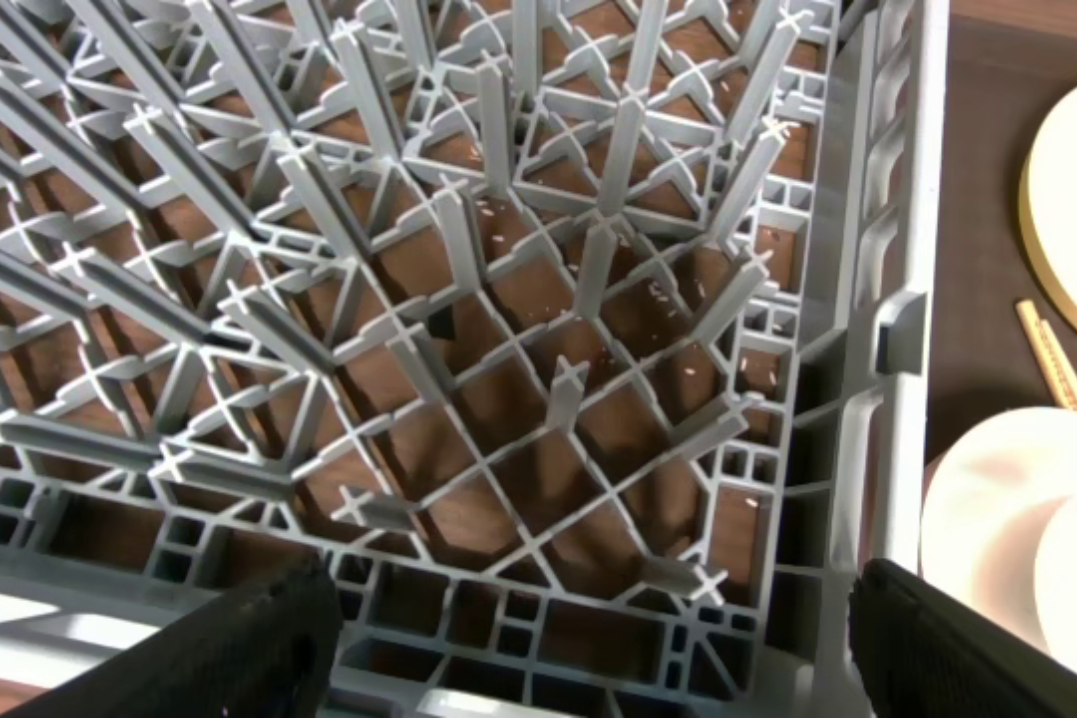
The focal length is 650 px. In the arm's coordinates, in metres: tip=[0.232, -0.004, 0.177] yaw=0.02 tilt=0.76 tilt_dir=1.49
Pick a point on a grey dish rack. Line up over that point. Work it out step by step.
Grey dish rack: at (90, 547)
Where the gripper would land: (546, 571)
Gap right in the picture ≈ -0.183 m
Gap up in the picture ≈ 0.007 m
Picture right, in the arm's axes = (cos(yaw), sin(yaw)) = (cos(0.02), sin(0.02)) = (1.000, 0.020)
Picture up, in the arm's axes = (-sin(yaw), cos(yaw)) = (-0.020, 1.000)
Move = gap right × picture right + gap up × picture up = -0.183 × (1.000, 0.020) + 0.007 × (-0.020, 1.000) = (-0.183, 0.003) m
New position = tip + move = (0.232, -0.004) + (-0.183, 0.003) = (0.049, -0.001) m
Distance to move = √((-0.183)² + 0.003²) = 0.183 m
Lined up to begin with (within 0.02 m)? 0.183 ≥ 0.02, so no
